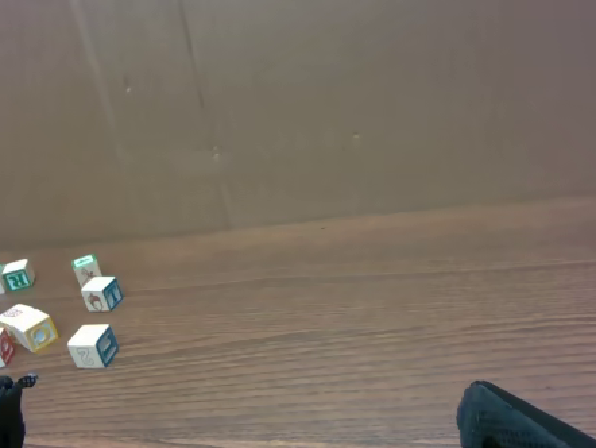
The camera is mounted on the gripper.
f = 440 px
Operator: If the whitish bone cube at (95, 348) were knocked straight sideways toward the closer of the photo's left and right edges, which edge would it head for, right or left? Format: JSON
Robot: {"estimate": "left"}
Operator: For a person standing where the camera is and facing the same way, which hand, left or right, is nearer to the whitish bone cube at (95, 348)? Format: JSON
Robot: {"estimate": "left"}
